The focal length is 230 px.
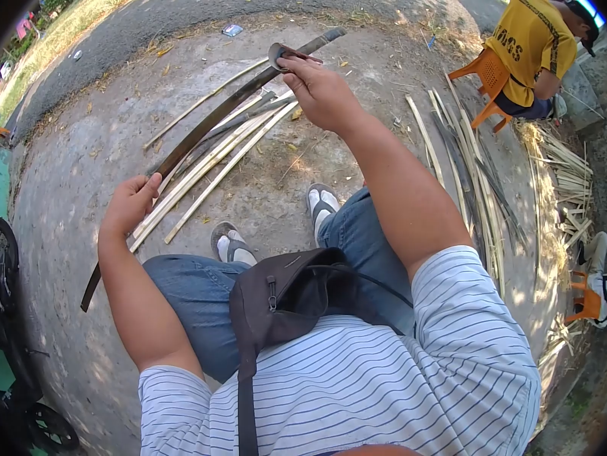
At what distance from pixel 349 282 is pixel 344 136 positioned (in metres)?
0.22

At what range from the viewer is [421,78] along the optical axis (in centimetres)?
87.9

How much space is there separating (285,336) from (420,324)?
6.86 inches

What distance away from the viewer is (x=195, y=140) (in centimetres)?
31.0

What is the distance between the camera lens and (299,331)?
296 millimetres

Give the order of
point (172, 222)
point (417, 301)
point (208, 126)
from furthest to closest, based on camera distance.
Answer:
point (172, 222) > point (208, 126) > point (417, 301)

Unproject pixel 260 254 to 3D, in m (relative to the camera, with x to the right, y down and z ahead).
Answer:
(-0.136, 0.084, 0.733)

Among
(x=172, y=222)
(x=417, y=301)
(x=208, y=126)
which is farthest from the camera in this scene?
(x=172, y=222)

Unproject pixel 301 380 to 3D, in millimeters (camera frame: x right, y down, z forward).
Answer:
(-4, 181, 236)

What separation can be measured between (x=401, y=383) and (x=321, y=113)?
0.33 m

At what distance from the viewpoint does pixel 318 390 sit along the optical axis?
0.21 m

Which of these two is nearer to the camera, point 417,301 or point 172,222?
point 417,301

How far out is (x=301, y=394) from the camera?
21.2 cm

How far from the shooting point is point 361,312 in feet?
1.14

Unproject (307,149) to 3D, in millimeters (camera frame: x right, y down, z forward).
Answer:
(13, -274, 781)

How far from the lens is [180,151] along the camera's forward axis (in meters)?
0.30

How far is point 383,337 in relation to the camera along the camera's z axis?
252 mm

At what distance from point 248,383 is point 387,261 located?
26.4 centimetres

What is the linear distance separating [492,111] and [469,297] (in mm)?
1075

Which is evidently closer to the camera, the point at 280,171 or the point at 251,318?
the point at 251,318

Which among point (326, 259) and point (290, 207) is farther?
point (290, 207)

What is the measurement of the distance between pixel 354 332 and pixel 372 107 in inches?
33.94

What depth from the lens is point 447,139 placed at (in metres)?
0.81
